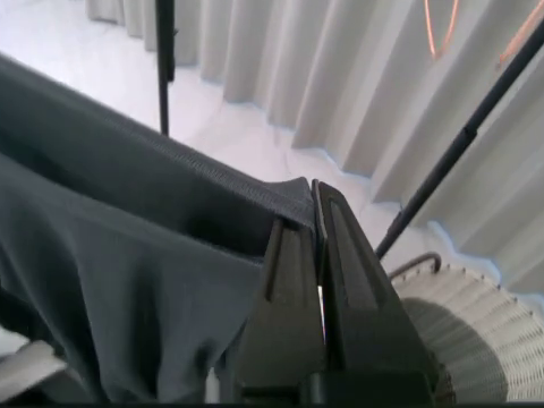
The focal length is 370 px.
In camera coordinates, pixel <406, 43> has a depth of four feet.
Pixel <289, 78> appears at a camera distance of five feet.
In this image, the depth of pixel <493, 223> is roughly four feet.
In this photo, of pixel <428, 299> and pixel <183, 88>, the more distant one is pixel <183, 88>.
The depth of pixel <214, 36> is five feet.
